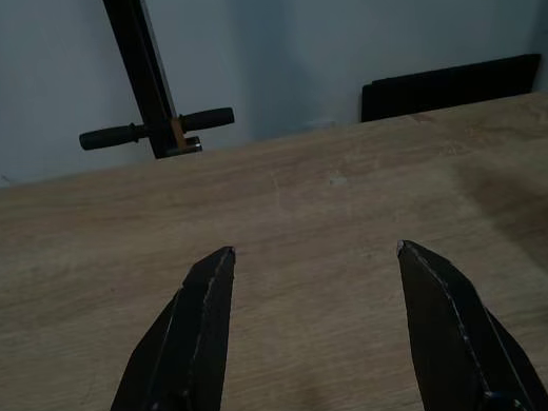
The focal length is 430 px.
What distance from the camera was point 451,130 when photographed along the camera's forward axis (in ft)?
1.285

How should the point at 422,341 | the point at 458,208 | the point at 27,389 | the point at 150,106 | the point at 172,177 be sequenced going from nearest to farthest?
the point at 422,341 → the point at 27,389 → the point at 458,208 → the point at 172,177 → the point at 150,106

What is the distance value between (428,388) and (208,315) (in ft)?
0.150

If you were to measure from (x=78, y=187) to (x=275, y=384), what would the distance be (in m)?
0.284

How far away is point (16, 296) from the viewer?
285mm

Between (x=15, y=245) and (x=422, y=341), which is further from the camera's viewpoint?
(x=15, y=245)

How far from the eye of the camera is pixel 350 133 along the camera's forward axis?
414mm

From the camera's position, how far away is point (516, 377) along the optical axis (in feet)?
0.215

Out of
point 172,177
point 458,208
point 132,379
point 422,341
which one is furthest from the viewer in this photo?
point 172,177

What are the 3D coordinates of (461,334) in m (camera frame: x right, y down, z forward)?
(0.032, 0.022, 0.073)

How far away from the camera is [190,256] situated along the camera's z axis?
29.7 cm

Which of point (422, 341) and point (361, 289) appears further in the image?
point (361, 289)

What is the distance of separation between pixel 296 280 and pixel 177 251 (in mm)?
92

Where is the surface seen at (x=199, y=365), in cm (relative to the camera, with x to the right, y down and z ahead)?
(-1.2, 2.7, 7.2)

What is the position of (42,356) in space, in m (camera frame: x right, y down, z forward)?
(-0.128, 0.084, 0.240)

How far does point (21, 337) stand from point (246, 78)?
761 mm

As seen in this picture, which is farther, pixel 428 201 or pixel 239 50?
pixel 239 50

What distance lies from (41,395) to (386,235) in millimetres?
217

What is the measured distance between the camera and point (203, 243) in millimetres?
306

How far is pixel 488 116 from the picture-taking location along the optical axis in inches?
15.86

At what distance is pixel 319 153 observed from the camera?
391mm

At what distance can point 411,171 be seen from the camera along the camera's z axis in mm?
345

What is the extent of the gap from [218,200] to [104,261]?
0.097 m
